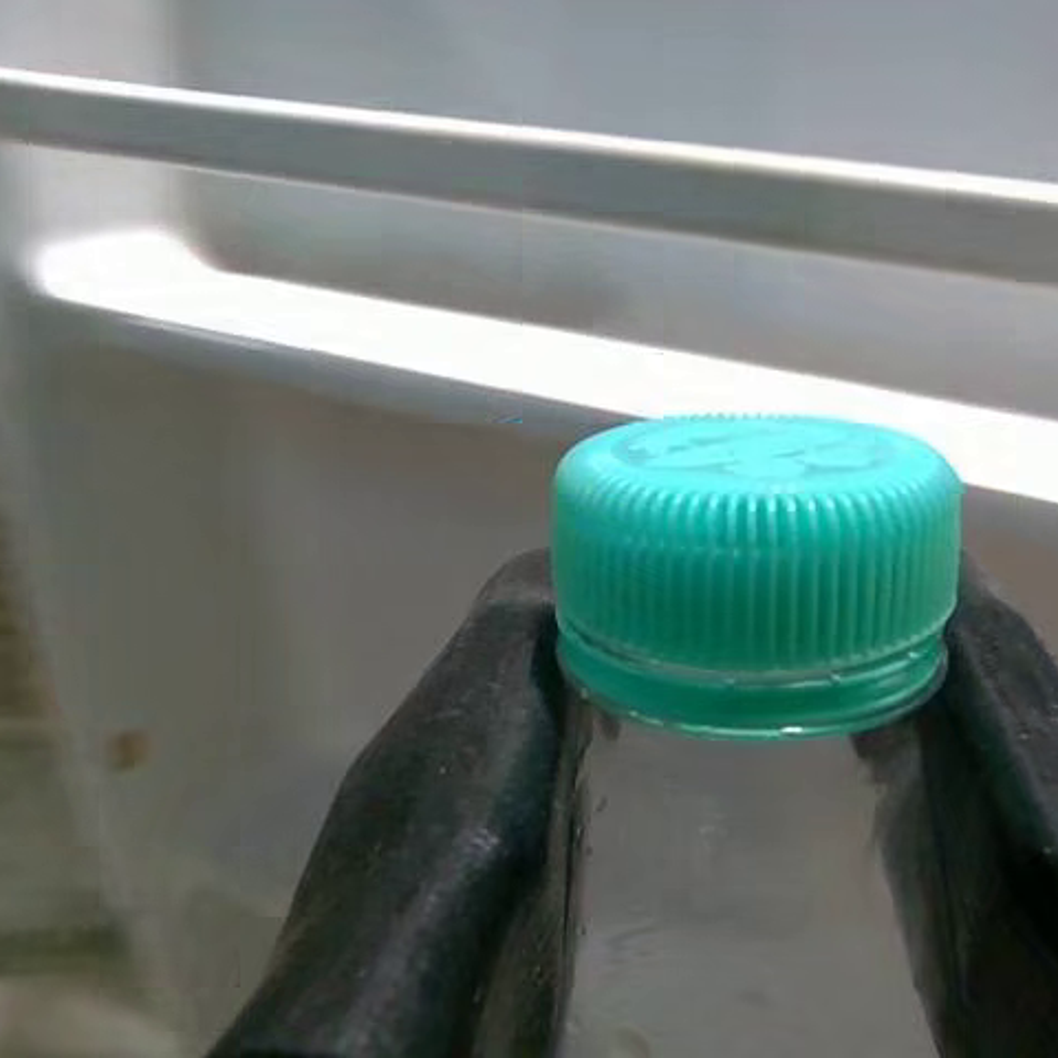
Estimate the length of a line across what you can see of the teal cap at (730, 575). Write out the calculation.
Real size ~ 3.2 cm
Edges: (552, 569), (958, 583)
Size in pixels = sqrt((958 - 552)**2 + (583 - 569)**2) = 406 px
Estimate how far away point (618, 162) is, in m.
0.169
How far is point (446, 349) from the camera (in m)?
0.204
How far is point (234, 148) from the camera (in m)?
0.206
